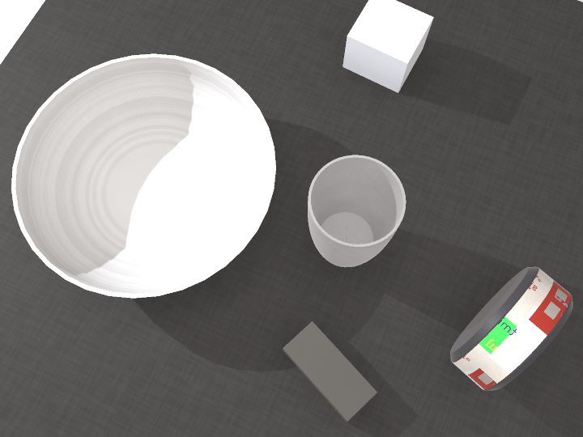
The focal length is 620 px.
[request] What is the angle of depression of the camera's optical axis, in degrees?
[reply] 72
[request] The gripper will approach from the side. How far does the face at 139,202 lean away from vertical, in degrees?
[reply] 90
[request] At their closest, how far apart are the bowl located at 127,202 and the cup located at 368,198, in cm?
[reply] 2.8
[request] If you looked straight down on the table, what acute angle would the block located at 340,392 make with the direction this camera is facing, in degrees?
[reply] 42
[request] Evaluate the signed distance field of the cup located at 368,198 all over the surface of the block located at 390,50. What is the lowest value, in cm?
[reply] 10.7
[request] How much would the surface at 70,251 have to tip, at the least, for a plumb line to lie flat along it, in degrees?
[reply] 43
